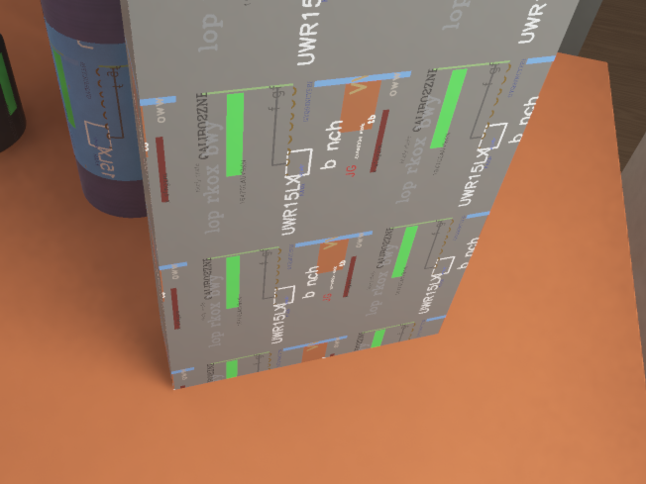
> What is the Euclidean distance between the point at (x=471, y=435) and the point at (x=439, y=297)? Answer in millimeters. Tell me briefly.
Best guess: 89 millimetres.
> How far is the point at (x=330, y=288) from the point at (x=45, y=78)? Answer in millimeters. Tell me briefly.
roughly 403 millimetres
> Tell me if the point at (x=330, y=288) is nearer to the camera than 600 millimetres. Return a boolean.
true
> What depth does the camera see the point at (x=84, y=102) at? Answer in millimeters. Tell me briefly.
437 millimetres, roughly.
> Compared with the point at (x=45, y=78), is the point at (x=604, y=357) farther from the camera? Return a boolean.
false
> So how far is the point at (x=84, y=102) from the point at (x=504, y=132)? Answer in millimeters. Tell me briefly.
Straight line: 274 millimetres.
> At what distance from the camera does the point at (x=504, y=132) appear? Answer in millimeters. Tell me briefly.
Somewhere near 335 millimetres.
